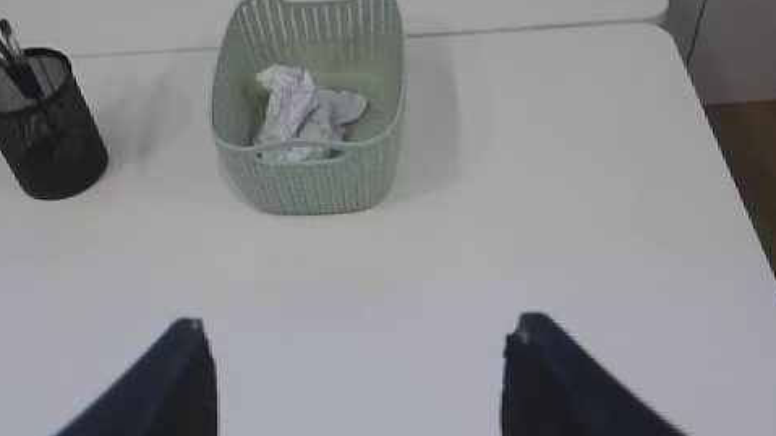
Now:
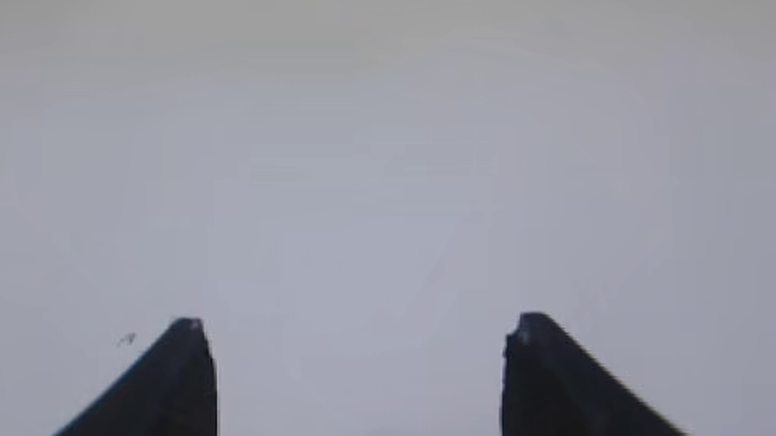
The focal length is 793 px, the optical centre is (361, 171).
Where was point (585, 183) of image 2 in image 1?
hidden
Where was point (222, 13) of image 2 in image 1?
[274, 257]
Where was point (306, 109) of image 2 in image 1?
[345, 347]
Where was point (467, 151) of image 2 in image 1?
[473, 386]
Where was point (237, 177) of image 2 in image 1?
[294, 412]
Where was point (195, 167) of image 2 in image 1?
[260, 403]
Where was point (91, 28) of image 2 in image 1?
[171, 272]
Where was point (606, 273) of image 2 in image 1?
out of view
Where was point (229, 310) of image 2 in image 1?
out of view
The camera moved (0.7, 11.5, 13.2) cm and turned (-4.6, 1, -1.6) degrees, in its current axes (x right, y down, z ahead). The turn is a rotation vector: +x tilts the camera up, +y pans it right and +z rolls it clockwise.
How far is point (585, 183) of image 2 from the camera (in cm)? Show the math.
Same point in image 1: hidden, so can't triangulate
Estimated depth: about 40.9 cm
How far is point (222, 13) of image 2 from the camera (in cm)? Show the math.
Same point in image 1: (274, 257)
Lens distortion: small
With the camera's turn undone = (274, 257) rotated by (4.6, -1, 1.6) degrees = (259, 190)
Shift in y = 190 - 13 = 177 px
Pixels from centre = 190 - 171 = 19 px
Depth = (focal length * move down - pixels from centre * move ahead) / shift = (793 * 11.5 - 19 * 13.2) / 177 = (9119.5 - 250.8) / 177 = 8868.7 / 177 = 50.1 cm
